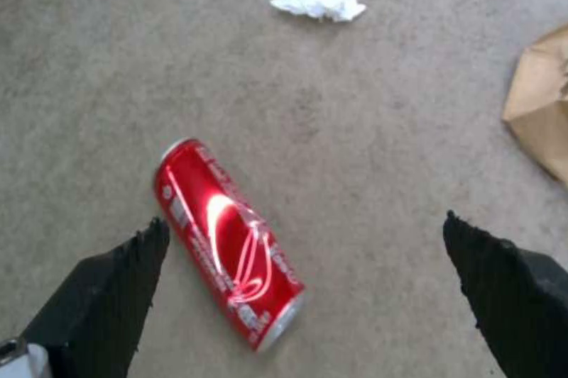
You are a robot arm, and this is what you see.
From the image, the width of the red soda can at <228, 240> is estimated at 0.06 metres.
